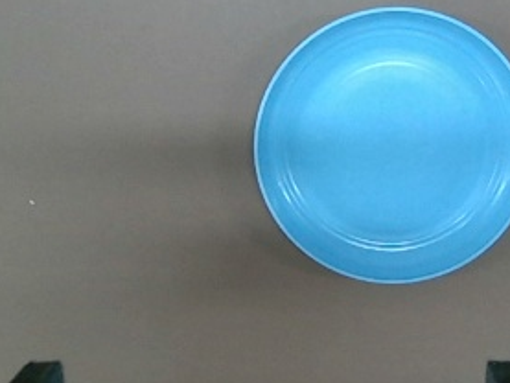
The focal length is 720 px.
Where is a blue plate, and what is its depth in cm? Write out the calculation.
Location: (396, 140)
Edge pixels: (394, 8), (394, 282)
Apparent size = 282 - 8 = 274 px
Real size ≈ 19.7 cm
Distance from the camera = focal length · real size / apparent size = 720 · 19.7 / 274 = 51.8 cm
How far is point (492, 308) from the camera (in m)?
0.544
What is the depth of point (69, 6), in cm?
50.6
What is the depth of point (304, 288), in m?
0.539
